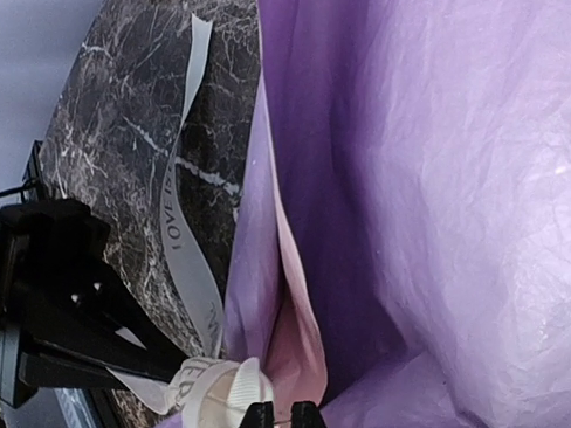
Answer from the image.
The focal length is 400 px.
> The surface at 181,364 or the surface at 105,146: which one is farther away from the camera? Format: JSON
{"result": "surface at 105,146"}
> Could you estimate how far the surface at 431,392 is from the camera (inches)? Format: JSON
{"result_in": 3.6}
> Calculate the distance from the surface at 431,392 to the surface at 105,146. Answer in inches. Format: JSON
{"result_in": 14.2}
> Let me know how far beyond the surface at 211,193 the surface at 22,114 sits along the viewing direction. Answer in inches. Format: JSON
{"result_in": 11.9}
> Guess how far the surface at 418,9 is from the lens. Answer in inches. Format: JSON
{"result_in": 3.3}
